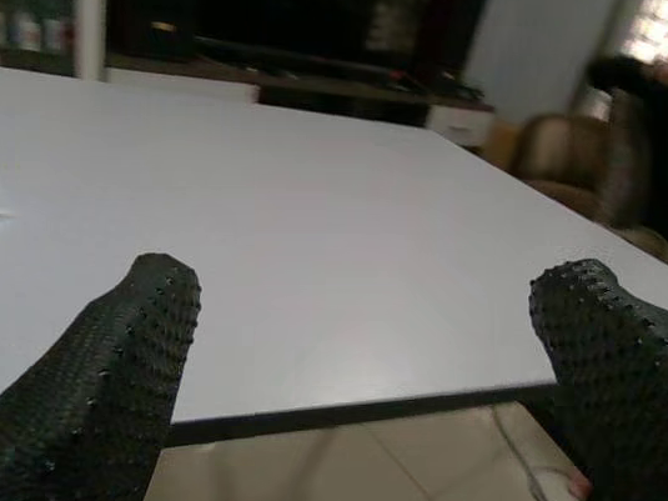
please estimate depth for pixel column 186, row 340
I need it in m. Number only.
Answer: 0.10
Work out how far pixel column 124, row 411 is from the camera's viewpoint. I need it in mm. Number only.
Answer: 68
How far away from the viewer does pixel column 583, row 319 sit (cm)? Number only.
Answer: 9
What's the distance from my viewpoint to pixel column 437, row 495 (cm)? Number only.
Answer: 99
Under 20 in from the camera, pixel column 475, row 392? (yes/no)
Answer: yes
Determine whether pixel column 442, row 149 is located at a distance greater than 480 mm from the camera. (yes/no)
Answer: yes
